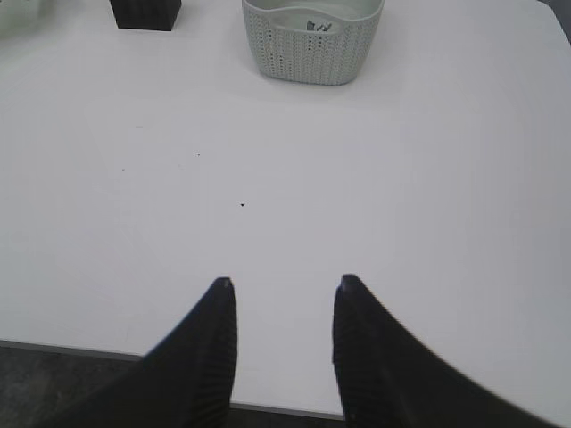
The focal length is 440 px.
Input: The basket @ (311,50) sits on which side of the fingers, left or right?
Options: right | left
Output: right
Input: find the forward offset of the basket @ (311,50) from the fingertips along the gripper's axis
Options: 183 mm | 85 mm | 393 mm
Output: 393 mm
